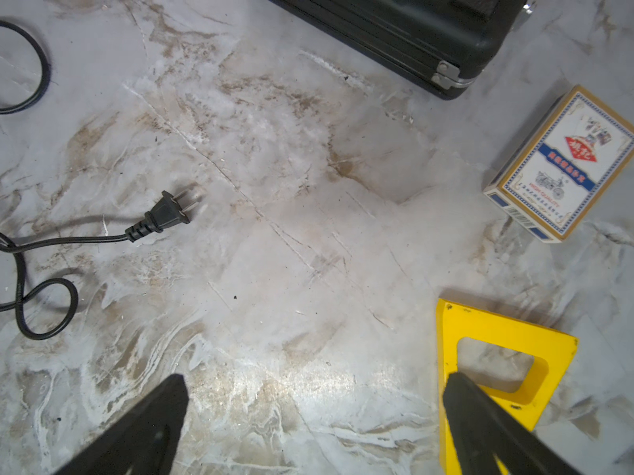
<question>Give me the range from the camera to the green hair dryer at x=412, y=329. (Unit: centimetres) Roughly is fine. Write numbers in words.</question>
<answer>No green hair dryer in this image.</answer>
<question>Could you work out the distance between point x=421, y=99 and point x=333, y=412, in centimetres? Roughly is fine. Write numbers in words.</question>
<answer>Twenty-five centimetres.</answer>
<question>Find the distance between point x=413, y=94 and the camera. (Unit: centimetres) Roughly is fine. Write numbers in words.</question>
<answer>Twenty-one centimetres.</answer>
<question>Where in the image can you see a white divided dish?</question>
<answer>Not in the image.</answer>
